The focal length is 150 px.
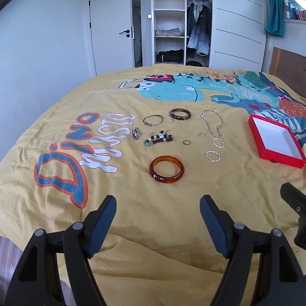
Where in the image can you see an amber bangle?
(166, 169)

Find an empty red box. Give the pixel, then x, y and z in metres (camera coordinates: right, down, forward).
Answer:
[275,141], at (0.450, -0.048, 0.389)

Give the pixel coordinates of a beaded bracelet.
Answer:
(159,139)

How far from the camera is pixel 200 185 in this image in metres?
0.284

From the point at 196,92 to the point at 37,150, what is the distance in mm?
743

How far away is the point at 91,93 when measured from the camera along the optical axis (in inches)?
28.29

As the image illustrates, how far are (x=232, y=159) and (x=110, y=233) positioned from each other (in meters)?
0.331

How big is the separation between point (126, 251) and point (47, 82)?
1865mm

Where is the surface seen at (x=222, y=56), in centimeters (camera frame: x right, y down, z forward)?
(79.0, -113.7, 126.2)

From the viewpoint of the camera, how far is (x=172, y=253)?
0.194 meters

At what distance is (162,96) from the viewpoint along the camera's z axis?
623 millimetres

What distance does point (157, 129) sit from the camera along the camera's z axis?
17.40 inches

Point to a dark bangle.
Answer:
(179,113)

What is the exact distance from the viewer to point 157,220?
233 millimetres

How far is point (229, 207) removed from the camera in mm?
242

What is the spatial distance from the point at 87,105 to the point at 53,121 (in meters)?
0.180

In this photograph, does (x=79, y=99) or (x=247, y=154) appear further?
(x=79, y=99)

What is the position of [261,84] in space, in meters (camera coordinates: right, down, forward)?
(0.866, -0.569, 0.819)

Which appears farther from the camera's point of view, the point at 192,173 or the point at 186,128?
the point at 186,128

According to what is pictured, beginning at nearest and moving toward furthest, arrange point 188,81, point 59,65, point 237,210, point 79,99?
point 237,210 → point 79,99 → point 188,81 → point 59,65

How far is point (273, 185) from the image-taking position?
0.263 m

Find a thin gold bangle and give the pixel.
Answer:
(152, 120)

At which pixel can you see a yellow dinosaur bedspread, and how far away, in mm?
(160, 223), 229 mm
